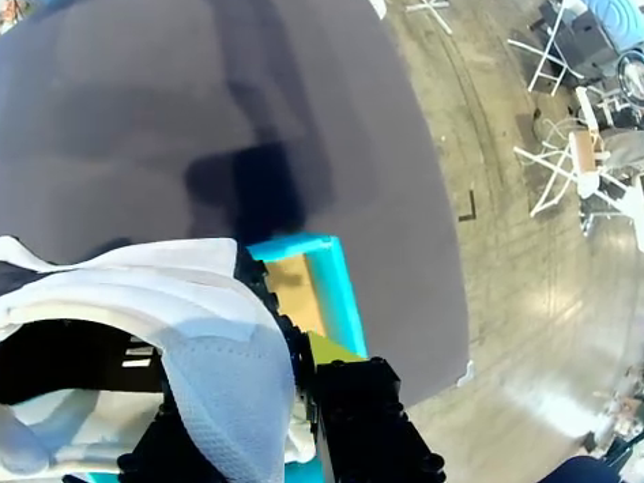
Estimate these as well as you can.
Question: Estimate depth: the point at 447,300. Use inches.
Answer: 17 inches, roughly.

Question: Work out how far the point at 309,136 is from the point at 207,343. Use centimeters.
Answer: Somewhere around 34 centimeters.

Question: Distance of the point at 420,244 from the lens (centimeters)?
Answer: Around 41 centimeters.

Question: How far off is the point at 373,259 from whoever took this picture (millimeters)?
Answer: I'd estimate 393 millimeters.

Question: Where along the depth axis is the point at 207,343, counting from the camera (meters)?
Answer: Somewhere near 0.07 meters.

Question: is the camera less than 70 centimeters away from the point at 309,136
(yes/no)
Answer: Yes.

